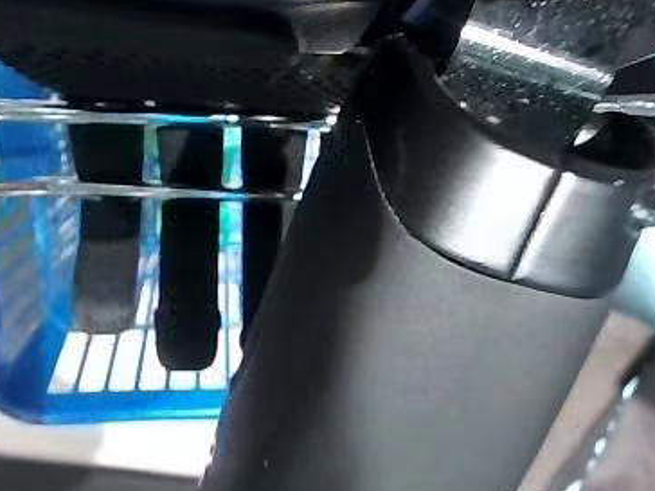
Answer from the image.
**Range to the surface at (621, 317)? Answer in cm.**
73.7 centimetres

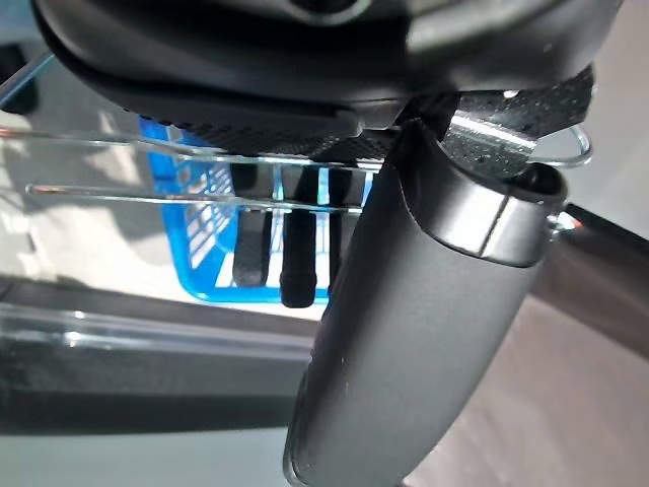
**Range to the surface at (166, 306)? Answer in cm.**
73.4 centimetres

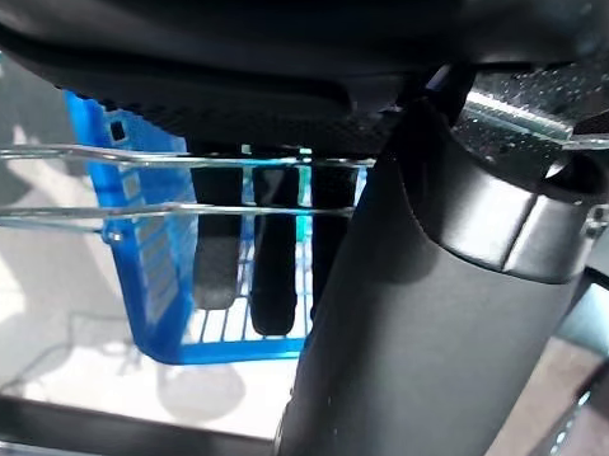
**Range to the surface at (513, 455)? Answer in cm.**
72.0 centimetres

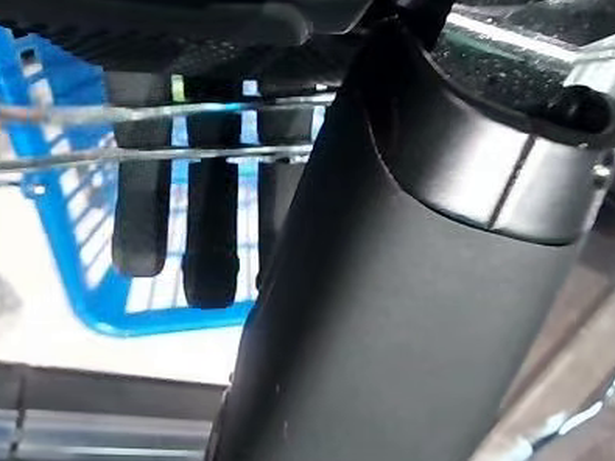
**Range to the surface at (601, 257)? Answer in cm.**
93.3 centimetres

